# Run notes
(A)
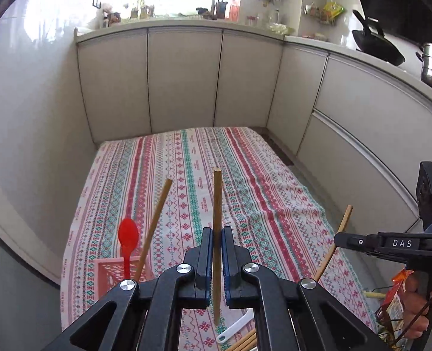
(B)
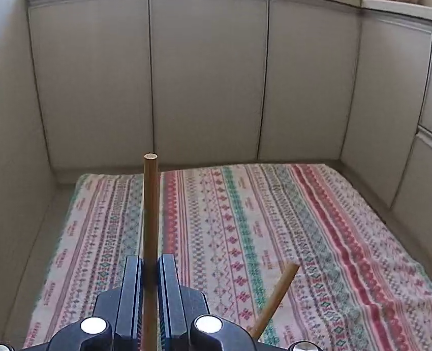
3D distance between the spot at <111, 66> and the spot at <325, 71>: 784 mm
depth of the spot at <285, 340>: 336 mm
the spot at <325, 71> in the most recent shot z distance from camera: 1109 mm
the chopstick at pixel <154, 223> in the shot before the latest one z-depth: 188 mm
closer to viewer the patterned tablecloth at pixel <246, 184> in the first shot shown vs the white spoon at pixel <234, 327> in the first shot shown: the white spoon
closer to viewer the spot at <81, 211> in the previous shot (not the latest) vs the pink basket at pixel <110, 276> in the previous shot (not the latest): the pink basket at pixel <110, 276> in the previous shot (not the latest)
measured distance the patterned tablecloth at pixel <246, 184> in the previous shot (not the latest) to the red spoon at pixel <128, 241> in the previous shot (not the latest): 341 mm
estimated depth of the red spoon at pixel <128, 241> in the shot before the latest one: 188 mm
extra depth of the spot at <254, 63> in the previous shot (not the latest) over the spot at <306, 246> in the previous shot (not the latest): 616 mm
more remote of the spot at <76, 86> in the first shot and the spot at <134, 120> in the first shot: the spot at <134, 120> in the first shot
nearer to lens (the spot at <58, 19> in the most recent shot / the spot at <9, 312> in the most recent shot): the spot at <9, 312> in the most recent shot
